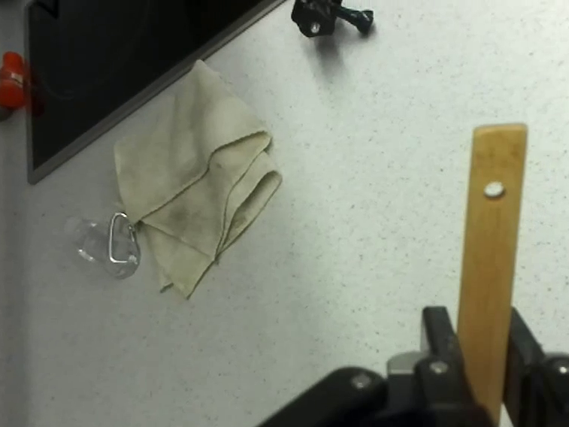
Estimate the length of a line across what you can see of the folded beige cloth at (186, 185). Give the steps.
True size ≈ 14.6 cm
Opposite edges: (143, 229), (257, 116)
Size in pixels = sqrt((257 - 143)^2 + (229 - 116)^2) = 161 px
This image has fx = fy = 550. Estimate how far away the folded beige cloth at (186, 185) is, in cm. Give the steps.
Distance = focal length * true size / size in pixels = 550 * 14.6 / 161 = 49.9 cm
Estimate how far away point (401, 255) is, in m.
0.371
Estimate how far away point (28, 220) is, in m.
0.593
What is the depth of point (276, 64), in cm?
48.0
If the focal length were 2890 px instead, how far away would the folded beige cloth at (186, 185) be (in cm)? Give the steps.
Distance = focal length * true size / size in pixels = 2890 * 14.6 / 161 = 262.1 cm
